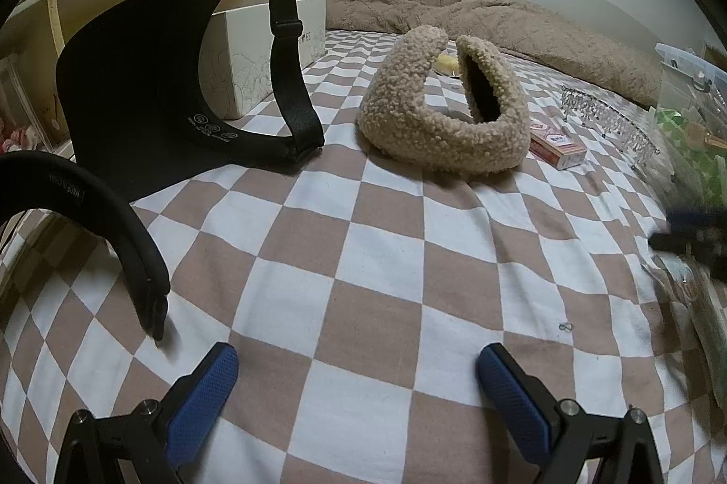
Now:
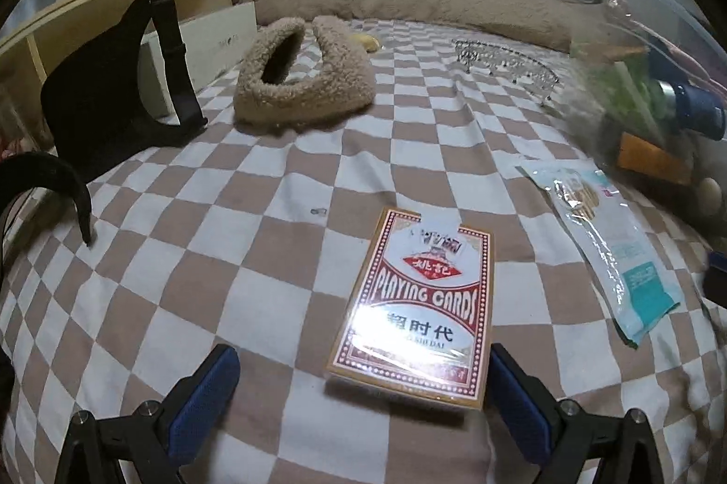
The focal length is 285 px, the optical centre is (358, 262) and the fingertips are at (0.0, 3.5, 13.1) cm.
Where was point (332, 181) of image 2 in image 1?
[550, 275]
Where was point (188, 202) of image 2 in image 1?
[372, 293]
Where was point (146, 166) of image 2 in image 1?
[239, 199]
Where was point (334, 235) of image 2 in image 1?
[583, 356]
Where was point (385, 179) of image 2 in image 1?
[597, 277]
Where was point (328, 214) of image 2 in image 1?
[571, 328]
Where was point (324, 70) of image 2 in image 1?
[508, 115]
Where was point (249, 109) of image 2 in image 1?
[403, 140]
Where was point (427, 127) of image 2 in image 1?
[580, 197]
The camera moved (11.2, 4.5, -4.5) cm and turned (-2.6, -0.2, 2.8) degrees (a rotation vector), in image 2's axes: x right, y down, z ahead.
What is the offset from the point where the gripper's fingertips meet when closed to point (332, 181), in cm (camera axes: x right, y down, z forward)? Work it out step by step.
In image 1: (550, 275)
Lens distortion: too large to triangulate
Depth by eye ≈ 16.2 cm
Right of the camera ≈ -1.6 cm
Down from the camera ≈ -4.8 cm
Offset = (right, down, depth) - fingertips = (-1.6, -4.8, 16.2) - (0.0, 3.5, 13.1) = (-1.6, -8.3, 3.1) cm
Between the fingers? no
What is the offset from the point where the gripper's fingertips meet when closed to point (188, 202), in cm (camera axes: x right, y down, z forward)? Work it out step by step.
In image 1: (372, 293)
Lens distortion: too large to triangulate
Depth by eye ≈ 15.5 cm
Right of the camera ≈ -10.8 cm
Down from the camera ≈ -3.8 cm
Offset = (right, down, depth) - fingertips = (-10.8, -3.8, 15.5) - (0.0, 3.5, 13.1) = (-10.8, -7.3, 2.4) cm
Between the fingers? no
